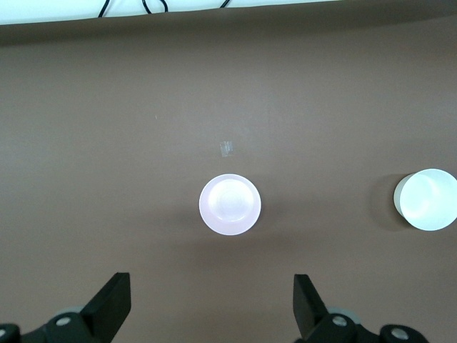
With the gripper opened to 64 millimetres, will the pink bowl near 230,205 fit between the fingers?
No
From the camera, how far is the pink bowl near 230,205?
About 57.5 centimetres
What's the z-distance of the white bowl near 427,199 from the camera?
About 55.7 centimetres
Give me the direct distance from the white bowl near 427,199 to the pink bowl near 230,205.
About 40.1 centimetres
